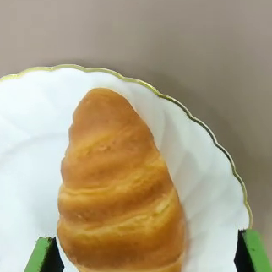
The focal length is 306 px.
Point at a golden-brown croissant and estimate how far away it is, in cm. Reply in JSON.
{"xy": [120, 204], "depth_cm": 13.9}
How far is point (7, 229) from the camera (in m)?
0.201
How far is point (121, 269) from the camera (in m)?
0.145
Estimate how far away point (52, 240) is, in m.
0.134
